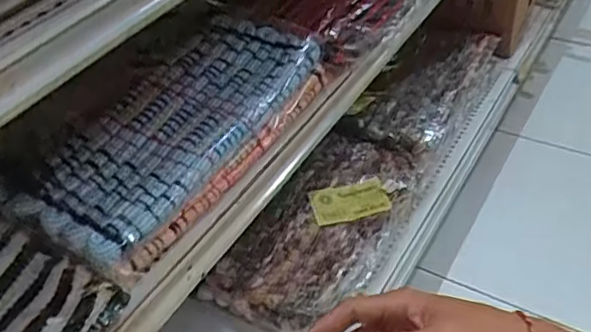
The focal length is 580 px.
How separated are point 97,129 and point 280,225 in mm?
279

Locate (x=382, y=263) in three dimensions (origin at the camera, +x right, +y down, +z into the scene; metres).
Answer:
(0.111, 0.125, 0.748)

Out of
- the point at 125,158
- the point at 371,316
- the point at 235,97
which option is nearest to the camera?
the point at 371,316

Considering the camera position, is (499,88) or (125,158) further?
(499,88)

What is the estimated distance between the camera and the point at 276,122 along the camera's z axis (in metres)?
0.611

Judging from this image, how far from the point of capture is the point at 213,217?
545mm

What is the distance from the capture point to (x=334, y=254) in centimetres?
72.1

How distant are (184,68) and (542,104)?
93.8 cm

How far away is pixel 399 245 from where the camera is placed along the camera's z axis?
30.39 inches

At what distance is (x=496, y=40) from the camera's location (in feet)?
3.393

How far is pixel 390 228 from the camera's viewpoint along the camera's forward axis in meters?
0.768

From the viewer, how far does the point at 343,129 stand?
0.883 metres

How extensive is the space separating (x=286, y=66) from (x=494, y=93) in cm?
51.3

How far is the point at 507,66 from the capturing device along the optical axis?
3.451 feet

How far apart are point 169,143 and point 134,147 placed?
3.3 cm

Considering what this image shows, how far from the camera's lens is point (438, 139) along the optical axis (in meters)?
0.875

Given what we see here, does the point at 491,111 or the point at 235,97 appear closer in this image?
the point at 235,97

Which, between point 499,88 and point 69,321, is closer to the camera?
point 69,321

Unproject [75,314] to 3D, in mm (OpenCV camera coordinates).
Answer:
(-172, 117, 451)

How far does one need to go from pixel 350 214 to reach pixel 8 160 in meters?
0.415

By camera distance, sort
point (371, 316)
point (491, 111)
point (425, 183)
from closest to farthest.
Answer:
point (371, 316)
point (425, 183)
point (491, 111)

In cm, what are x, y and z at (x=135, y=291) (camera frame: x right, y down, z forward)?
(-13.2, 10.3, 47.6)

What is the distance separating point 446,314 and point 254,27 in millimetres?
416
